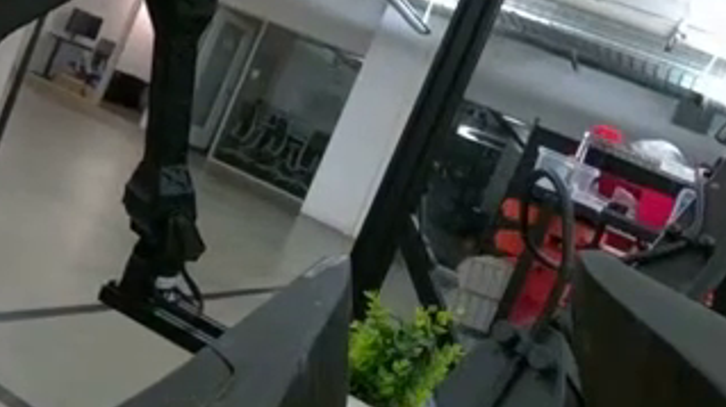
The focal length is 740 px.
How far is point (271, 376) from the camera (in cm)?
6.8
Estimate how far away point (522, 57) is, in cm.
473.9
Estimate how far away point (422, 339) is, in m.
0.68
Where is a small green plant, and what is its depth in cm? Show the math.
Location: (403, 358)
Endpoints: (374, 405), (422, 307)
Apparent size = √((422 - 374)² + (405 - 307)²) = 109 px
Actual size ≈ 10.2 cm
Distance = focal length × actual size / apparent size = 740 × 10.2 / 109 = 69.2 cm
